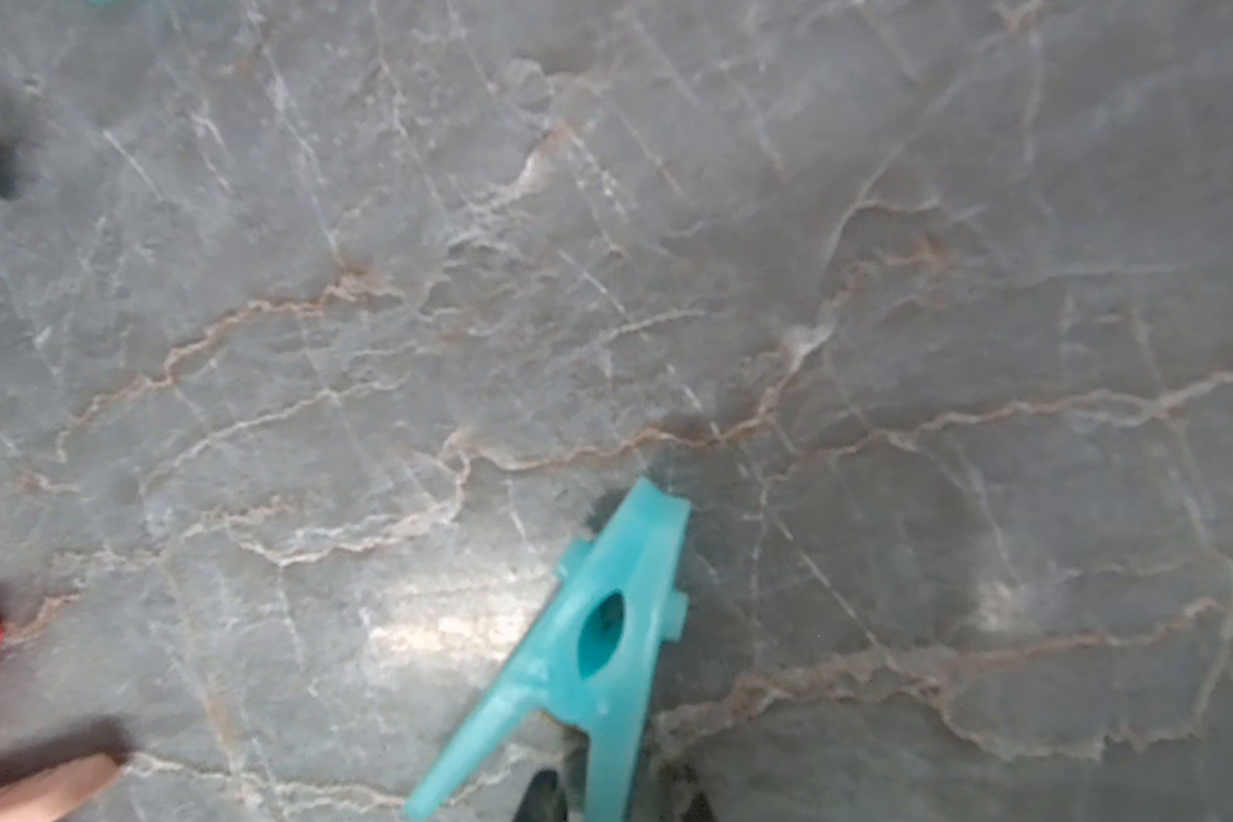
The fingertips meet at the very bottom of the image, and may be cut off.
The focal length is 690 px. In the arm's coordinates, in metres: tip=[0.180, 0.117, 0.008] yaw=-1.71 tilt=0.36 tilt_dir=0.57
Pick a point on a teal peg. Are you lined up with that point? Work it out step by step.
Teal peg: pixel (597, 633)
Spot straight below the gripper: (603, 815)
Gap right in the image ≈ -0.001 m
Gap up in the image ≈ 0.026 m
Image right, in the arm's axes = (cos(yaw), sin(yaw)) = (cos(-1.71), sin(-1.71)) = (-0.139, -0.990)
Image up, in the arm's axes = (-sin(yaw), cos(yaw)) = (0.990, -0.139)
Move = gap right * image right + gap up * image up = -0.001 * (-0.139, -0.990) + 0.026 * (0.990, -0.139) = (0.026, -0.003) m
New position = tip + move = (0.180, 0.117) + (0.026, -0.003) = (0.206, 0.114) m
Distance to move = sqrt(0.026^2 + (-0.003)^2) = 0.026 m
Lined up (within 0.02 m)? 0.026 >= 0.02, so no
